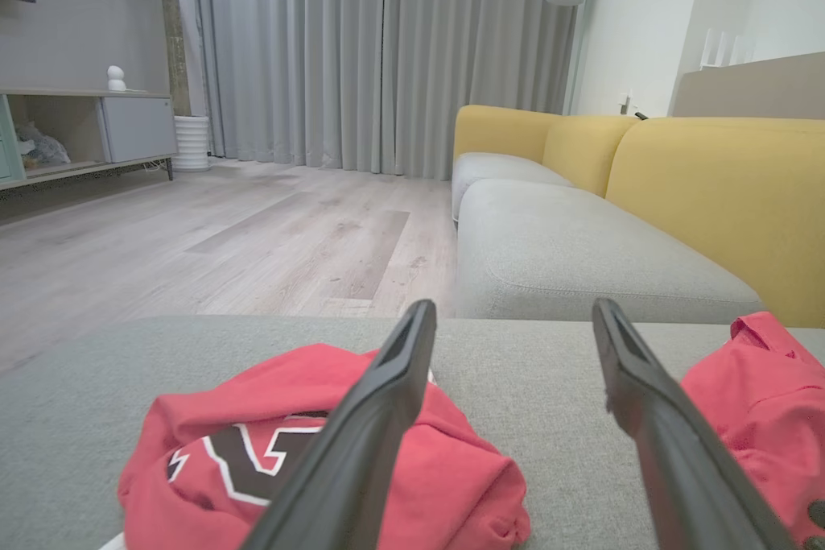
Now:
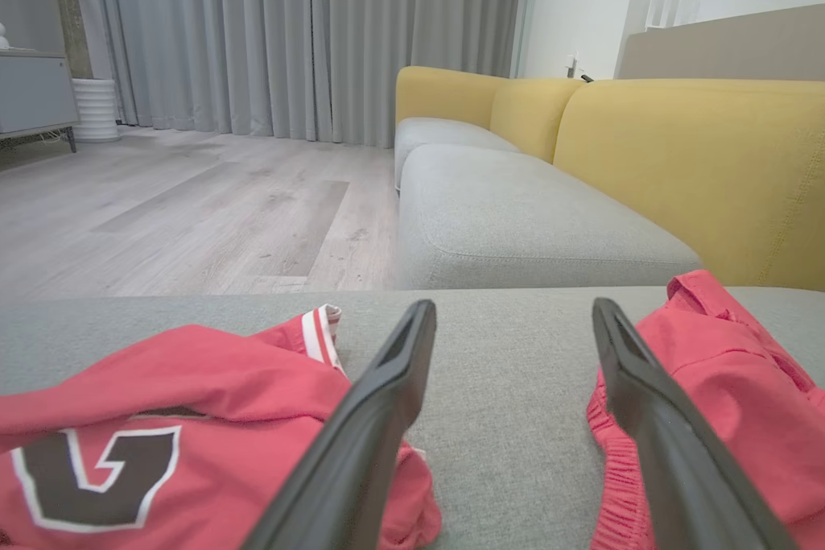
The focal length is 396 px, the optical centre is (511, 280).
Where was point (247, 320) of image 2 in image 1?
[347, 340]
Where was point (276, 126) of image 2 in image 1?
[345, 159]
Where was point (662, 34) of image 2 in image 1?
[717, 73]
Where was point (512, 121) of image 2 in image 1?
[565, 156]
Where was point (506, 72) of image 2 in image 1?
[559, 110]
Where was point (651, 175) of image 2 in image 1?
[707, 212]
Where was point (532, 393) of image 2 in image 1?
[601, 421]
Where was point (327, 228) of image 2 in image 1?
[389, 255]
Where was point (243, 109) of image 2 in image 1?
[317, 144]
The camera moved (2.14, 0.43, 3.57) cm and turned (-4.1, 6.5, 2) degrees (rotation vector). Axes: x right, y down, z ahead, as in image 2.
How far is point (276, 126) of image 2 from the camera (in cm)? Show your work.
Same point in image 1: (345, 159)
Lens distortion: small
Corrected for the turn = (345, 159) rotated by (4.1, -6.5, -2) degrees = (279, 126)
Disparity in x = 279 - 276 = 3 px, too small to triangulate
Depth: about 307.9 cm
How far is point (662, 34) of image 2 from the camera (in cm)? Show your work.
Same point in image 1: (717, 73)
Lens distortion: small
Corrected for the turn = (717, 73) rotated by (4.1, -6.5, -2) degrees = (662, 41)
Disparity in y = 41 - 34 = 7 px, too small to triangulate
Depth: about 146.6 cm
